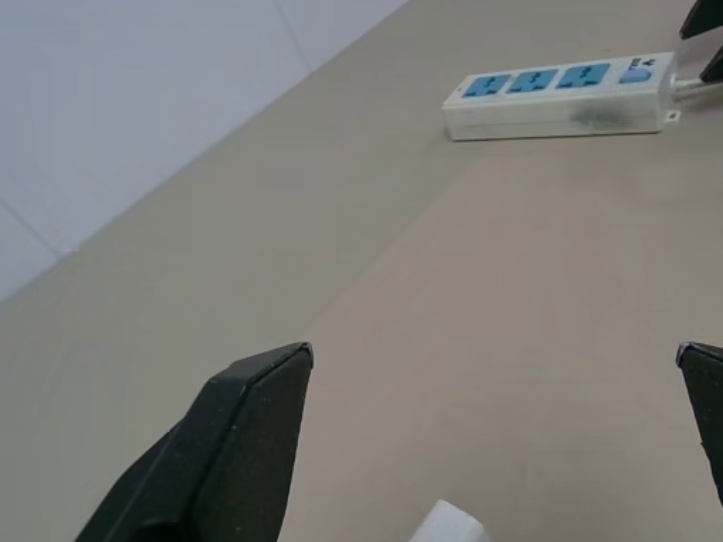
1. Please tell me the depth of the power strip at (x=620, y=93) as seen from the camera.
About 36.9 cm.
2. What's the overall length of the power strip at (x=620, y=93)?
I'd say 17.0 cm.
